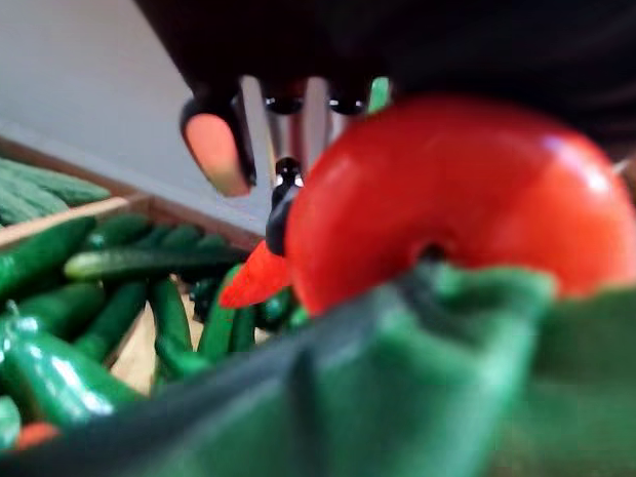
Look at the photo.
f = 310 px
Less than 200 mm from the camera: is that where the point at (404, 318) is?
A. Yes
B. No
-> A.
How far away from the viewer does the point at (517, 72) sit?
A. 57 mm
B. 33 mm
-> A.
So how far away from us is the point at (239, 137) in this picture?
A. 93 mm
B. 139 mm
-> A.
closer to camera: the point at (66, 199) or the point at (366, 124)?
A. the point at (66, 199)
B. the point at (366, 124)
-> B.
